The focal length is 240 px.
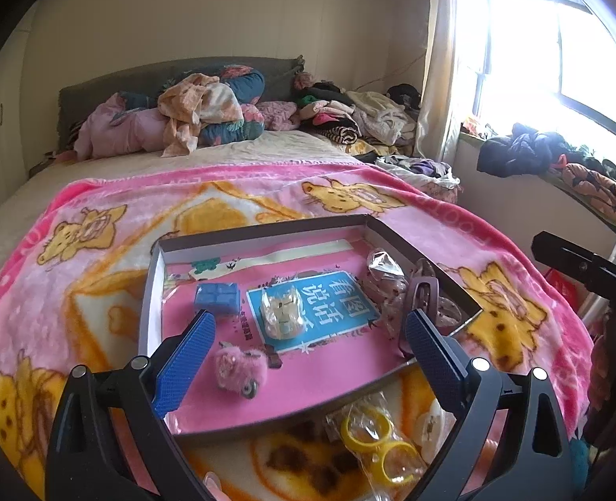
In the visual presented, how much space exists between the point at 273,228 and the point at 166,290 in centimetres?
15.7

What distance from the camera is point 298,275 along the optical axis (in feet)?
0.930

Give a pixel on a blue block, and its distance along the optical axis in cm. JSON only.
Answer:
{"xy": [215, 298], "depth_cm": 20.9}

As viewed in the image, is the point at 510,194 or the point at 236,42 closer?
the point at 510,194

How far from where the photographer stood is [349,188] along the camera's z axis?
574 millimetres

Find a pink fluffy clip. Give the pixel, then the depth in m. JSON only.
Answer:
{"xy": [239, 366], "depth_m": 0.151}

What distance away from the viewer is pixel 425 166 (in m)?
1.343

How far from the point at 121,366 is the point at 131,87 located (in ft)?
6.680

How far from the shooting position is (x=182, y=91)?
0.830 meters

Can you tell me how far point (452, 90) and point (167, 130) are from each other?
5.899 ft

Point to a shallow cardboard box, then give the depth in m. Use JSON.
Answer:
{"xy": [152, 279], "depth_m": 0.212}

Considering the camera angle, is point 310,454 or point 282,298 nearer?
point 310,454

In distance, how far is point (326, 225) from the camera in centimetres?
34.7

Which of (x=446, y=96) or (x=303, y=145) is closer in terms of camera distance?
(x=303, y=145)

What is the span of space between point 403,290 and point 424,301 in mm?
26

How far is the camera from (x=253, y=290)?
256mm

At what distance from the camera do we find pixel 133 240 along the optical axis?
12.17 inches

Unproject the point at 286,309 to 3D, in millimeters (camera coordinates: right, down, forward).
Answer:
(-18, 50, 202)

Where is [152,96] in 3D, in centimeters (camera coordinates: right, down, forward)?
(-113.6, -111.4, 123.9)

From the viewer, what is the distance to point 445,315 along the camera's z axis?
0.211 metres
